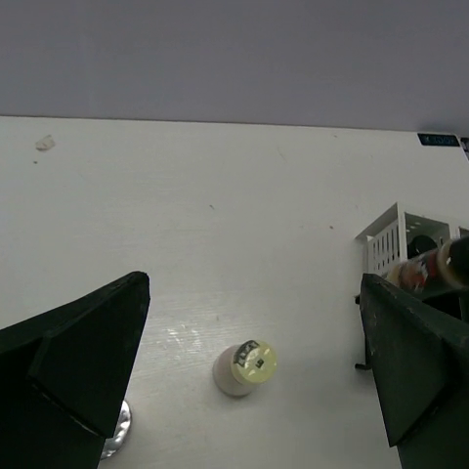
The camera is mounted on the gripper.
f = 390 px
Input: How wide does the yellow cap measure (inches)? Roughly is fine.
Output: 2 inches
